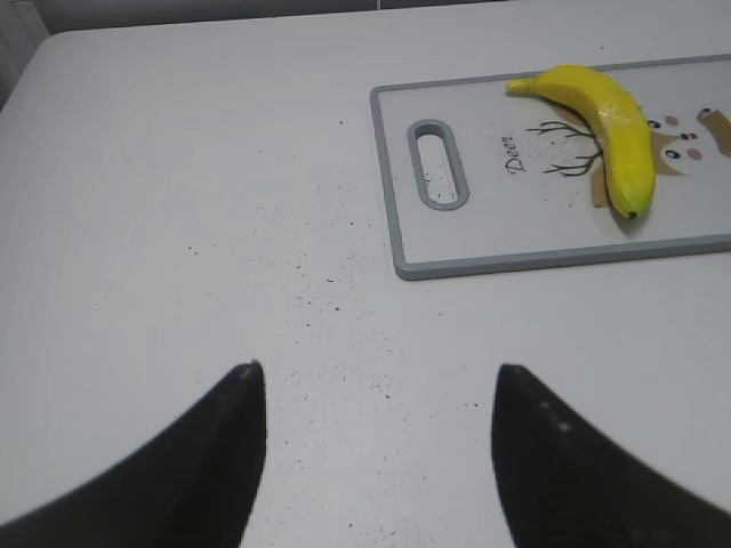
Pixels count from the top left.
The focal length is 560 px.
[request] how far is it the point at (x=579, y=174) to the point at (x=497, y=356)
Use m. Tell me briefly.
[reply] Estimated: 0.180 metres.
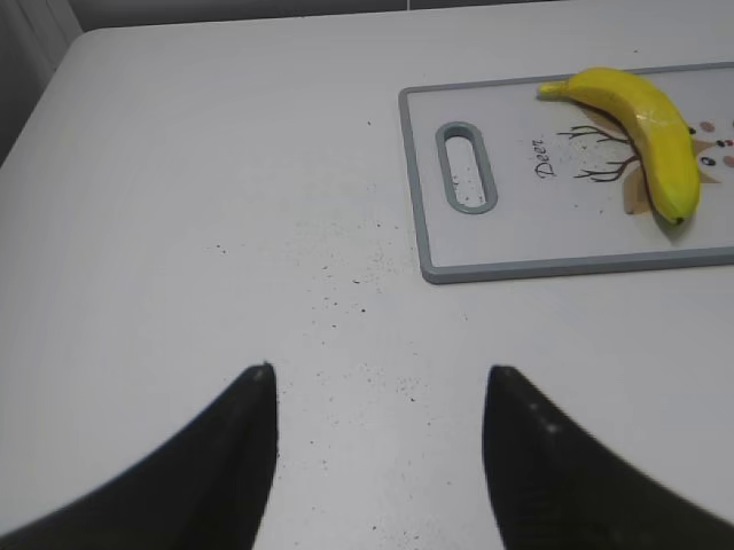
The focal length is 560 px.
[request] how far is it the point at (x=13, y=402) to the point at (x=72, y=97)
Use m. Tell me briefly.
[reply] Estimated: 0.333 metres.
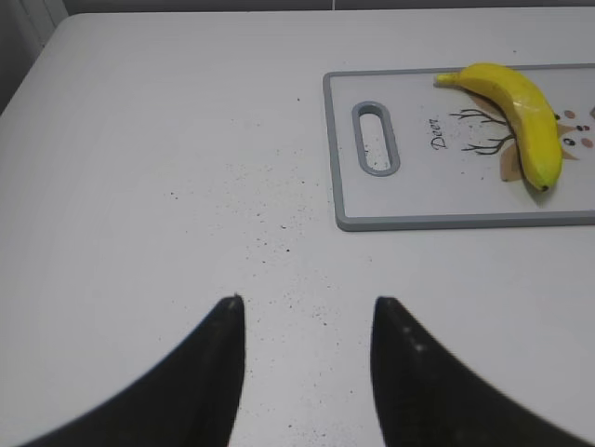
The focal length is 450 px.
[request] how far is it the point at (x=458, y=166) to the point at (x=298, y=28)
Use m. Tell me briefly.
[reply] Estimated: 0.305 metres.
